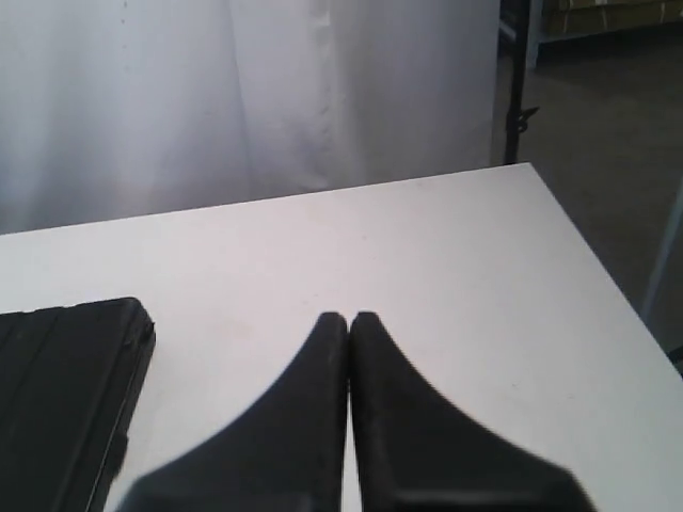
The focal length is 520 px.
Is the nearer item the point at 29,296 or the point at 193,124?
the point at 29,296

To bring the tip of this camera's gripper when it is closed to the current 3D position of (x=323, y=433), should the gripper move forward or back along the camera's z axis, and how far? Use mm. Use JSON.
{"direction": "back", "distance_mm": 52}

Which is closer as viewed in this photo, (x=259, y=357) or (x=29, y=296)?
(x=259, y=357)

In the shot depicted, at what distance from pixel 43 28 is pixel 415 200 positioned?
56.1 cm

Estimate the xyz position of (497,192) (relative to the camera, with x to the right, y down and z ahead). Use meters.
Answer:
(0.195, -0.052, 0.652)

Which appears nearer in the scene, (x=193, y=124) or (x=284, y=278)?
(x=284, y=278)

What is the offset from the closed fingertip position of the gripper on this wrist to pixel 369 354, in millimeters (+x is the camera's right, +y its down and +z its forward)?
(4, -12, -26)

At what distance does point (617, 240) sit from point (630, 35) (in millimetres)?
1812

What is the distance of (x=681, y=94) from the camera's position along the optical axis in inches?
90.24

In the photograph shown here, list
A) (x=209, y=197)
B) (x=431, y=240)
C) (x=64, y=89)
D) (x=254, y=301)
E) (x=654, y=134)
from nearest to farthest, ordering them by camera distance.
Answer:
(x=254, y=301)
(x=431, y=240)
(x=64, y=89)
(x=209, y=197)
(x=654, y=134)

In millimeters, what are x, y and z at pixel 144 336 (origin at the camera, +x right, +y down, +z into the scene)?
(-178, 93, 481)

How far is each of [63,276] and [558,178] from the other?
1.717m

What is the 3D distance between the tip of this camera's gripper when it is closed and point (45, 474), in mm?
329

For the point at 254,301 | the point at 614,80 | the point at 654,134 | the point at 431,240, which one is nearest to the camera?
the point at 254,301

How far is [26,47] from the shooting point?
73.7 centimetres

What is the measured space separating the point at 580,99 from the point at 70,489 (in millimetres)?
2491

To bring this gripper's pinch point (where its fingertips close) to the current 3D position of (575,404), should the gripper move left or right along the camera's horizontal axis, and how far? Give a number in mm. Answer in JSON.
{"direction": "right", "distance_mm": 181}

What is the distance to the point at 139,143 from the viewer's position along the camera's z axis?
2.678ft

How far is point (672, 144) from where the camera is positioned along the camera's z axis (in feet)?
6.537

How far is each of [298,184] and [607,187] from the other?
1.399 m

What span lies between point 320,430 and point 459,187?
2.064 ft

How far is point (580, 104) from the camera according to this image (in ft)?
7.639

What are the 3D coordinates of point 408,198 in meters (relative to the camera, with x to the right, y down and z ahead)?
(0.086, -0.045, 0.664)

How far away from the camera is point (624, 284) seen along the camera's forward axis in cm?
147.4

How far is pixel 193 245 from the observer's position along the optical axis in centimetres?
63.6

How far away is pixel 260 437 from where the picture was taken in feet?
0.220

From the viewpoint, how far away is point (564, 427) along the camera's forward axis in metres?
0.399
